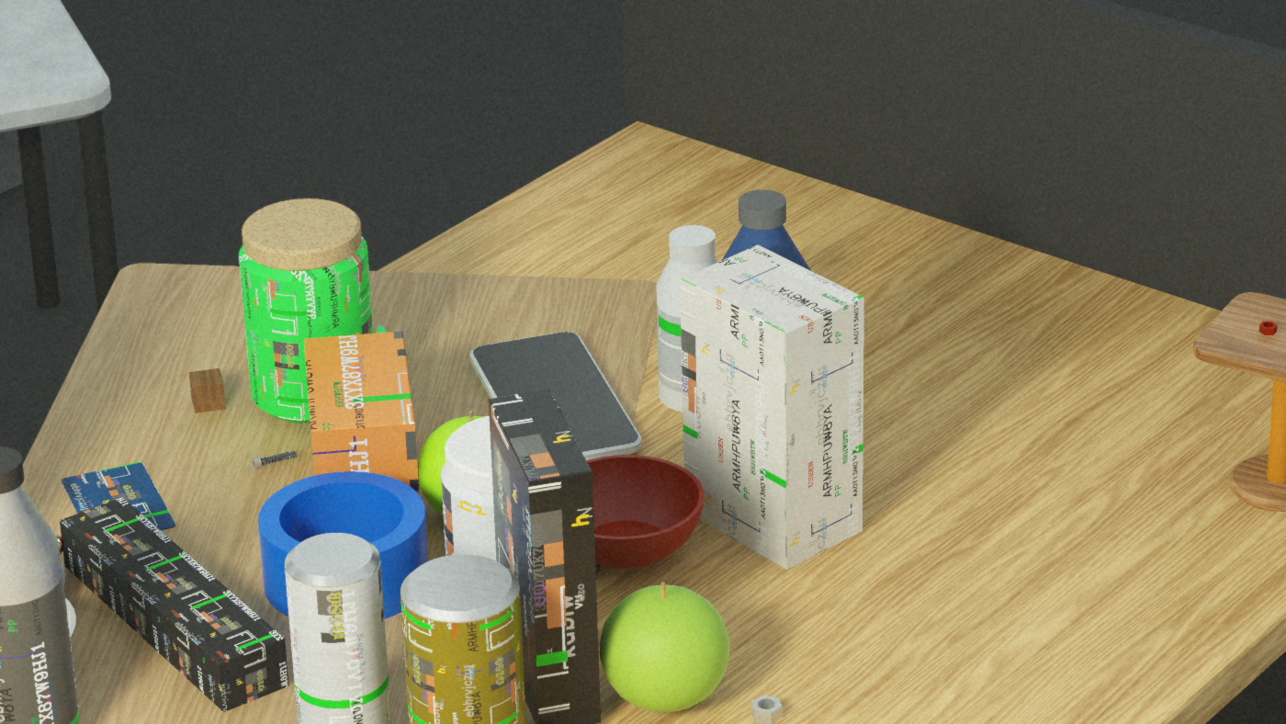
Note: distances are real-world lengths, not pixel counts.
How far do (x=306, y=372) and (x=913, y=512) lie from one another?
40.4 cm

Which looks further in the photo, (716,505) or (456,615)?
(716,505)

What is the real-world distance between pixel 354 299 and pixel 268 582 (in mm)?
241

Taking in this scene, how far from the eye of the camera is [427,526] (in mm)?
2346

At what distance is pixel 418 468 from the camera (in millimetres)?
2336

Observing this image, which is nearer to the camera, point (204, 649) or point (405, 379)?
point (204, 649)

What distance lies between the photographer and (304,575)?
80.87 inches

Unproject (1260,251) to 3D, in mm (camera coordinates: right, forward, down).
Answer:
(419, 2525, -75)

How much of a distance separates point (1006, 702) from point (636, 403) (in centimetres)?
41.2

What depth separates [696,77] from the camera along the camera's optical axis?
2790 mm

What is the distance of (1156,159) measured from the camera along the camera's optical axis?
254.9cm

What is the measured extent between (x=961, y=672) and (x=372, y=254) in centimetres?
256.0

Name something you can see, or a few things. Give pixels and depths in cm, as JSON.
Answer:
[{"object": "box", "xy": [174, 605], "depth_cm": 220.9}]

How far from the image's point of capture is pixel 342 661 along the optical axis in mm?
2074

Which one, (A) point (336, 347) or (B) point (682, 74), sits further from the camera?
(B) point (682, 74)

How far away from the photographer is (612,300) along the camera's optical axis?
8.522 feet

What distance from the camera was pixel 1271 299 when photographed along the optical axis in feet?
7.711

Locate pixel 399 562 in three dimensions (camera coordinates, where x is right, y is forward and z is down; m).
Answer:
(-0.147, 2.244, 0.121)
